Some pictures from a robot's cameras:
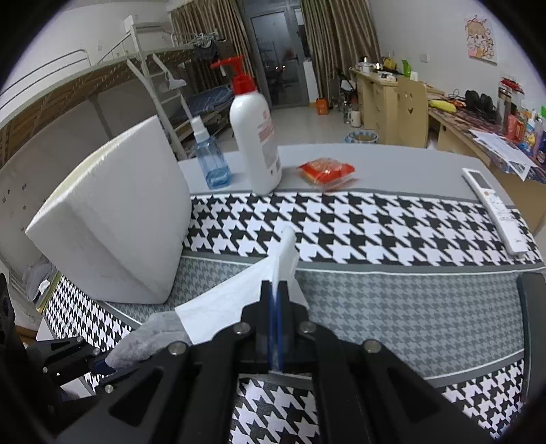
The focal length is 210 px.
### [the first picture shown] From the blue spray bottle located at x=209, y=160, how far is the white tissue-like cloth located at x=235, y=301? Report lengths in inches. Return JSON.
{"value_in": 10.0}

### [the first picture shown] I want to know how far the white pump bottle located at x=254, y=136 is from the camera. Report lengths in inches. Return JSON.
{"value_in": 9.4}

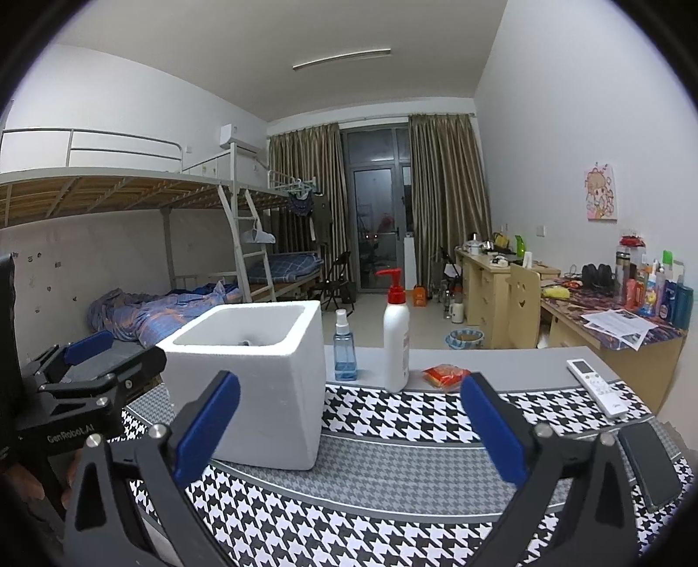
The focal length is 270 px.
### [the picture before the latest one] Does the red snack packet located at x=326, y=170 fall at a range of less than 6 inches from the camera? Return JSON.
{"value": false}

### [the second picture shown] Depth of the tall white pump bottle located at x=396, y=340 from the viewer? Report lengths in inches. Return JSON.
{"value_in": 15.6}

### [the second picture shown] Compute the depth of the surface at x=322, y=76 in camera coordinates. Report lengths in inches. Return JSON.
{"value_in": 101.9}

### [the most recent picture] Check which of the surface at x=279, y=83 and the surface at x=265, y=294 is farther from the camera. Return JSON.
{"value": "surface at x=279, y=83"}

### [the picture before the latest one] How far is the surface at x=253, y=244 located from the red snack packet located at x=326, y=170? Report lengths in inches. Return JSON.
{"value_in": 5.7}

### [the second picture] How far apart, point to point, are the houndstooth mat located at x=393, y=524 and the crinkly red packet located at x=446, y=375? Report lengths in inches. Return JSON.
{"value_in": 10.7}

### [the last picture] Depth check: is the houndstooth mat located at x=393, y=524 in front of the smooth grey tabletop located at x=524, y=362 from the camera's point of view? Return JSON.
{"value": true}

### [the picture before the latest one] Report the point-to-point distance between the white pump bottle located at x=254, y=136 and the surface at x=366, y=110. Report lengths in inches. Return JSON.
{"value_in": 94.5}

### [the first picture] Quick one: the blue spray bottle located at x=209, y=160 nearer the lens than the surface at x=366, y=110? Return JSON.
{"value": true}

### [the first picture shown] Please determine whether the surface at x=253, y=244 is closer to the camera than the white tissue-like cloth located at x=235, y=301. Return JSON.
{"value": false}

